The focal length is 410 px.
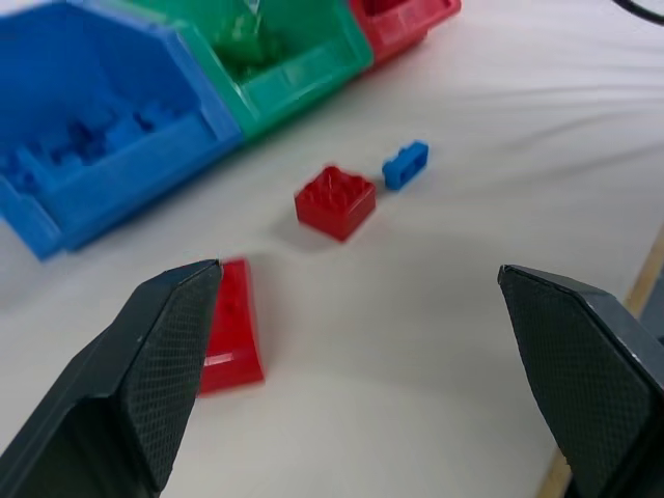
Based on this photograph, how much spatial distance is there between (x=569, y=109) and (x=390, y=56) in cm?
15.3

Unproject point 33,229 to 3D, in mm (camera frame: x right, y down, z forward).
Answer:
(-140, -10, 190)

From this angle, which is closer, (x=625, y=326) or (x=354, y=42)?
(x=625, y=326)

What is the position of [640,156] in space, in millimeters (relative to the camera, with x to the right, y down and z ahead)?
(176, -54, 231)

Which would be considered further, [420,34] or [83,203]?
[420,34]

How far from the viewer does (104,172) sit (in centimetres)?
20.3

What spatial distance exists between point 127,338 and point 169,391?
1.3 centimetres

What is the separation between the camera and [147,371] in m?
0.063

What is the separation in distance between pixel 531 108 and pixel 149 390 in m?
0.294

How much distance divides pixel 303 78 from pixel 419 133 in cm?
8.5

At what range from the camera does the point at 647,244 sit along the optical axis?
19.0cm

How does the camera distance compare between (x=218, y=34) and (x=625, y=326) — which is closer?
(x=625, y=326)

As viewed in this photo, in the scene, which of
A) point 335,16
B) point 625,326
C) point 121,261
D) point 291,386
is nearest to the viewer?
point 625,326

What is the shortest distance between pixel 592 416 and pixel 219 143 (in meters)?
0.217

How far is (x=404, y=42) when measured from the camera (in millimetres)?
322

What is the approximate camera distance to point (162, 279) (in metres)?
0.080

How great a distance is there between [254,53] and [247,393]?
0.263 metres

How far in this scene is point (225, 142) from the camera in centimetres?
23.5

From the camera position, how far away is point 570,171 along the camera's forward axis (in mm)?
228

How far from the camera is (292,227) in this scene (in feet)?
0.728

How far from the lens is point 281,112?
26.0cm

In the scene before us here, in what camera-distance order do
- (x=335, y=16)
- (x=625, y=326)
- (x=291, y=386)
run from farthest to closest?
1. (x=335, y=16)
2. (x=291, y=386)
3. (x=625, y=326)

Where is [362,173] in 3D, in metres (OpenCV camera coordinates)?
(0.018, -0.046, 0.247)
